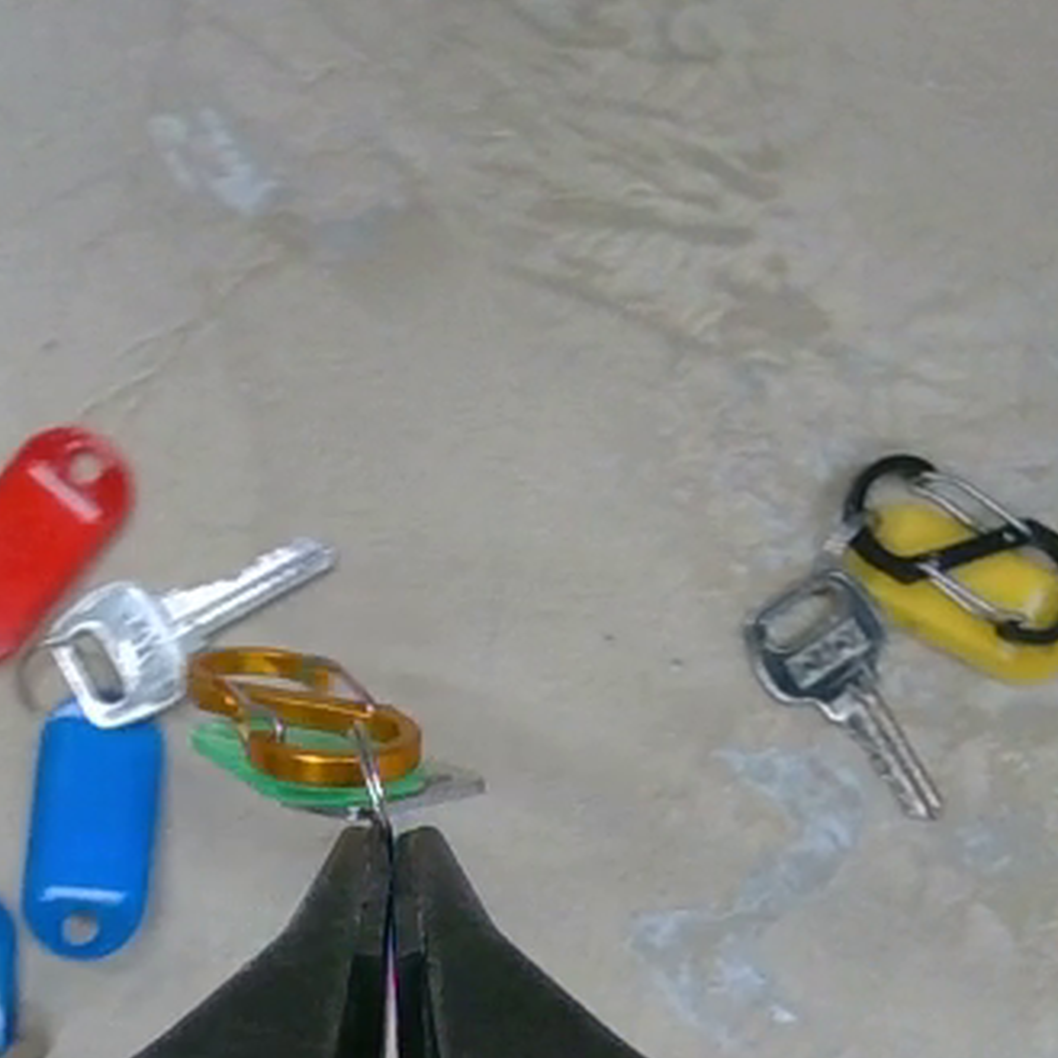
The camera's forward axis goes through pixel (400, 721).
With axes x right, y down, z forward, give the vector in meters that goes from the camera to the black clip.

[0.114, -0.036, 0.235]

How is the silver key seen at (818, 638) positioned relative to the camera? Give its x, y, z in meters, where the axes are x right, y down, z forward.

[0.079, -0.016, 0.238]

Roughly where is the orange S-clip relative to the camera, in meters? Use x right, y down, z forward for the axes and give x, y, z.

[-0.015, 0.000, 0.162]

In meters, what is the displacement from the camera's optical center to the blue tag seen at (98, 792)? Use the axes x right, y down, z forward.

[-0.055, 0.013, 0.228]

